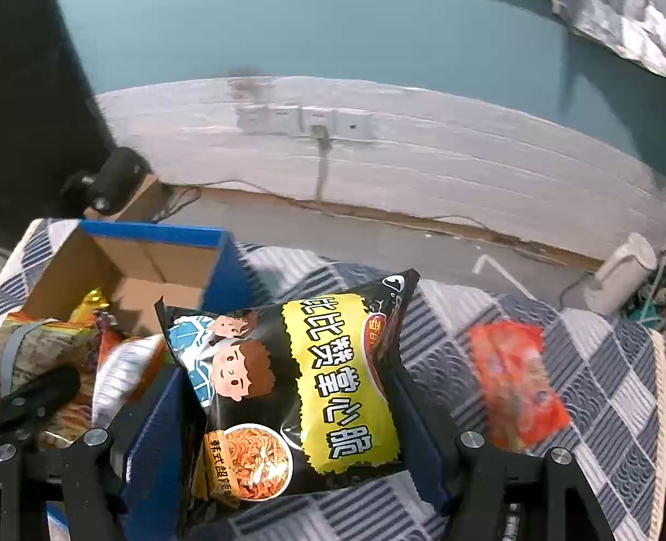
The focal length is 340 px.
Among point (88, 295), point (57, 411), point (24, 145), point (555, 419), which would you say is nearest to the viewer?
point (57, 411)

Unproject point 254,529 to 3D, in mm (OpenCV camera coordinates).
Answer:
(-61, 231, 228)

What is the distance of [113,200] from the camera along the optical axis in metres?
0.840

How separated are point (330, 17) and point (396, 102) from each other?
0.242m

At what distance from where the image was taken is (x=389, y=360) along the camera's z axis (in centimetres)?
10.3

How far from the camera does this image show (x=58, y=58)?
568 millimetres

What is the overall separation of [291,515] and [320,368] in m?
0.242

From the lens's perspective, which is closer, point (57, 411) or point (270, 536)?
point (57, 411)

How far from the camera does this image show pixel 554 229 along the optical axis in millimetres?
832

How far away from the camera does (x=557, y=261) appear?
900mm

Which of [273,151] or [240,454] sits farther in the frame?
[273,151]

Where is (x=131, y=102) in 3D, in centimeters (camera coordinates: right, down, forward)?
(-58.0, -51.9, 78.2)

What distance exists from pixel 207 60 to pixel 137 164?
46.2 cm

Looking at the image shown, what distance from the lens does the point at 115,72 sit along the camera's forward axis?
693 mm

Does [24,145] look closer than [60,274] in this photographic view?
No

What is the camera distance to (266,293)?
389mm

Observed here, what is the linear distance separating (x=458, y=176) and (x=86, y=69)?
44.18 inches

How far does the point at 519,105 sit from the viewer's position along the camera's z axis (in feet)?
1.970

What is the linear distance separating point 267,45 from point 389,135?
1.170 feet

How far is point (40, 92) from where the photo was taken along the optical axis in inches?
22.04

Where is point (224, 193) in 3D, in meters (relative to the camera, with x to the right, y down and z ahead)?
(-0.347, -0.254, 1.033)

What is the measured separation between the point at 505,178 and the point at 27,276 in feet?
3.491

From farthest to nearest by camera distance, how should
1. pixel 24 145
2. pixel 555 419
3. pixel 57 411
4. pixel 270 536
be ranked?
pixel 24 145, pixel 555 419, pixel 270 536, pixel 57 411
